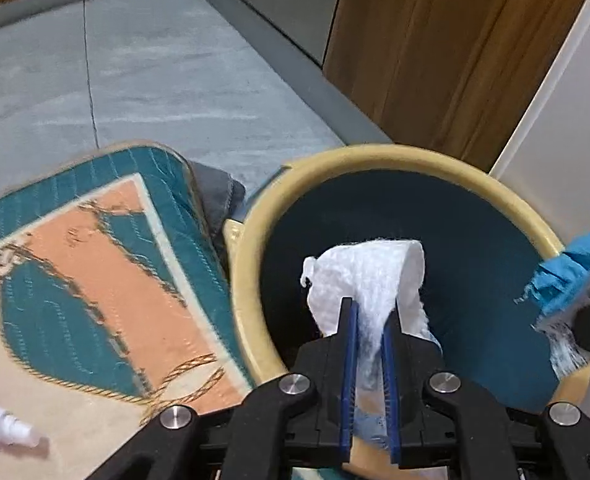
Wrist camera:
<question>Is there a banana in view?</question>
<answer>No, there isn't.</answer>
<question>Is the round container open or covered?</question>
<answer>The round container is open at the top.</answer>
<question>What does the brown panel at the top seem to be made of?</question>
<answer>Wood</answer>
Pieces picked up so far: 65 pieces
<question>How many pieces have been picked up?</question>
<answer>65 pieces</answer>
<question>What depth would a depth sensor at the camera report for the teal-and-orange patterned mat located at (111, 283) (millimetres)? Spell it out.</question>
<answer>Two hundred thirty-three millimetres</answer>
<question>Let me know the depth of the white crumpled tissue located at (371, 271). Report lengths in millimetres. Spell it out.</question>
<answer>One hundred twenty-two millimetres</answer>
